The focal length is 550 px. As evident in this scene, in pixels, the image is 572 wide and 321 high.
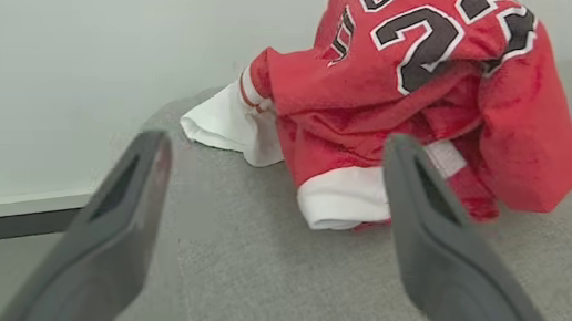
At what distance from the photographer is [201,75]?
73.7 cm

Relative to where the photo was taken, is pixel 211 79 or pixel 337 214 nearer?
pixel 337 214

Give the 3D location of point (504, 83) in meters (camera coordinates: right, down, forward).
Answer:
(0.101, -0.036, 0.250)

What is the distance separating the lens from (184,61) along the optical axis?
72.4 centimetres

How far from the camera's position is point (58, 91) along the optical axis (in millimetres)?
697

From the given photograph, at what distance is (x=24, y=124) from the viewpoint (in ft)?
2.33

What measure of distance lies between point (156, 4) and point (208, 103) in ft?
1.01

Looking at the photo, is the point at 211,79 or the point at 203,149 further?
the point at 211,79

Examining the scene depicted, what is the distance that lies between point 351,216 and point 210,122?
18.0 cm

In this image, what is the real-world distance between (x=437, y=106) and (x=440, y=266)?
0.696ft

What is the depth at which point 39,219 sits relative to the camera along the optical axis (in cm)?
78.2

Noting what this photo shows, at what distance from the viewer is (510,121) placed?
25.1 cm

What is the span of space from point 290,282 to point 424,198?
0.21 metres

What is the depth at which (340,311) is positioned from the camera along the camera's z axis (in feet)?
0.92

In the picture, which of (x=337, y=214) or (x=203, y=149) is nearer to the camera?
(x=337, y=214)

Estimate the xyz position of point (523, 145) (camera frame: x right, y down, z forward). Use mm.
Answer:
(112, -7, 255)

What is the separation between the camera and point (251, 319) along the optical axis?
285 mm

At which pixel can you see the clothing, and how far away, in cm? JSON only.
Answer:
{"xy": [429, 99], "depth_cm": 26.9}
